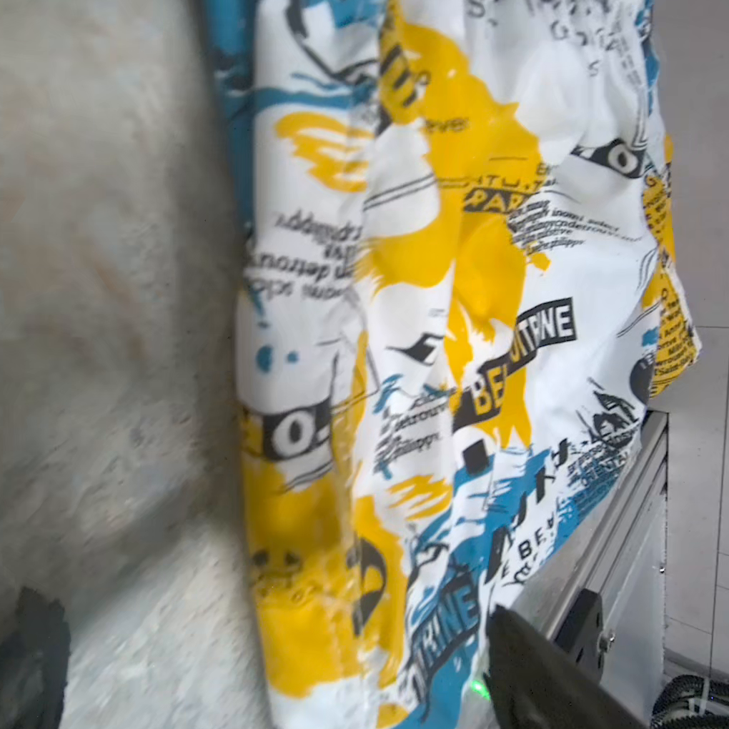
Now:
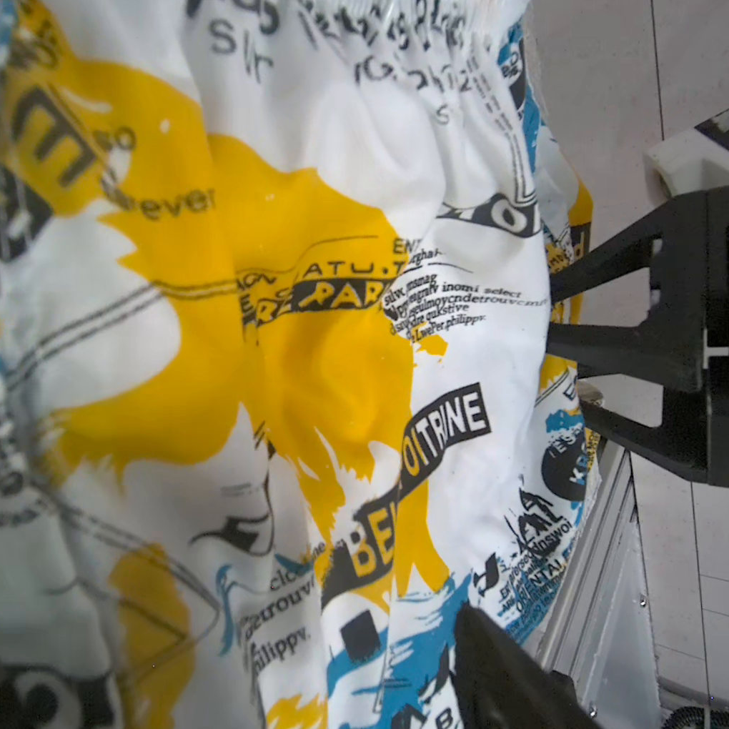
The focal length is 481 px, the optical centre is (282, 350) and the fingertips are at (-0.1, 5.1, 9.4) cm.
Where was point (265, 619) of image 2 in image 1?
[409, 424]
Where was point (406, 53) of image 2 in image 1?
[573, 18]
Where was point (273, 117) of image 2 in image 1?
[495, 63]
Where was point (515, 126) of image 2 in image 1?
[643, 80]
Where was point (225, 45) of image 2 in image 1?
[478, 11]
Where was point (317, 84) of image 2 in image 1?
[531, 43]
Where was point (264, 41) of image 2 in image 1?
[493, 7]
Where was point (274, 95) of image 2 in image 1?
[496, 47]
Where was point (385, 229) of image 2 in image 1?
[534, 155]
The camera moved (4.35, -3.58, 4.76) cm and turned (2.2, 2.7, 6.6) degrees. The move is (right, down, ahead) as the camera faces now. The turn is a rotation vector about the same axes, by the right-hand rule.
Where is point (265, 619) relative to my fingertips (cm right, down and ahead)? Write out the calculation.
Match in image 1: (409, 424)
Lens distortion: small
Without the rotation = (409, 424) rotated by (-2.2, -2.7, -6.6) degrees = (394, 428)
Shift in y = 428 - 619 = -191 px
Pixels from centre = 428 - 350 = 78 px
Depth = (focal length * move down - pixels from centre * move ahead) / shift = (481 * (-3.58) - 78 * 4.76) / (-191) = (-1721.98 - 371.28) / (-191) = -2093.26 / (-191) = 11.0 cm
Right of the camera ~ -0.4 cm
Down from the camera ~ 5.8 cm
Offset = (right, down, depth) - fingertips = (-0.4, 5.8, 11.0) - (-0.1, 5.1, 9.4) = (-0.3, 0.7, 1.6) cm
Would closing now pinch that exact spot? maybe
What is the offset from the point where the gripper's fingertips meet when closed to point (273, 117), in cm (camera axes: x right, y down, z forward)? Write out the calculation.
Match in image 1: (495, 63)
Lens distortion: small
Without the rotation = (495, 63) rotated by (-2.2, -2.7, -6.6) degrees = (432, 72)
Shift in x = 432 - 273 = 159 px
Pixels from centre = 432 - 282 = 150 px
Depth = (focal length * move right - pixels from centre * move ahead) / shift = (481 * 4.35 - 150 * 4.76) / 159 = (2092.35 - 714) / 159 = 1378.35 / 159 = 8.7 cm
Right of the camera ~ -0.2 cm
Down from the camera ~ -3.9 cm
Offset = (right, down, depth) - fingertips = (-0.2, -3.9, 8.7) - (-0.1, 5.1, 9.4) = (-0.1, -9.0, -0.7) cm
Would closing now pinch that exact spot? no
